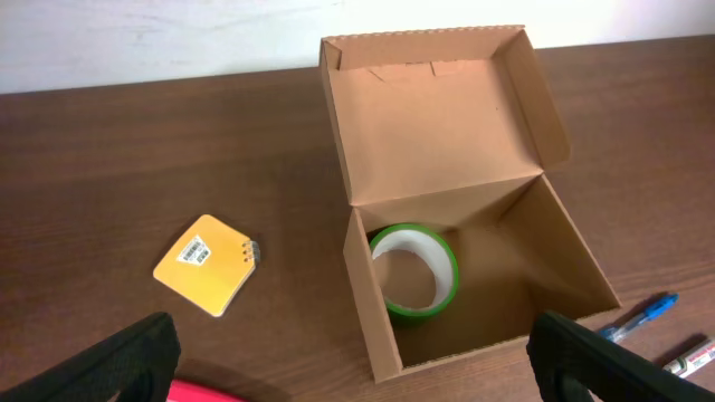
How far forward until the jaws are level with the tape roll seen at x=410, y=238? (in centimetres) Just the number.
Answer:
24.7
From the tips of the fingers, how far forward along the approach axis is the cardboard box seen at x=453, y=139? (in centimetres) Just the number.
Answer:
26.2
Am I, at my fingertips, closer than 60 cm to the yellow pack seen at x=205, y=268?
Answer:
Yep.
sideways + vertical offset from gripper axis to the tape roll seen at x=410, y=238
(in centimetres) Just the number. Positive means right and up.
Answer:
+5.4, -12.5
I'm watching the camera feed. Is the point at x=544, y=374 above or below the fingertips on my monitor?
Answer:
Below.
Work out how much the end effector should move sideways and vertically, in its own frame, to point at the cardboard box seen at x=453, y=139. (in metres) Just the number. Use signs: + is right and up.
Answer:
+0.090, -0.025
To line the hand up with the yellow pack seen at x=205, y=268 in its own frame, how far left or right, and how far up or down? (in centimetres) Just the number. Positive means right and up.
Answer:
-14.9, -14.2
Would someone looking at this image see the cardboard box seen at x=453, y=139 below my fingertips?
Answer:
Nope.
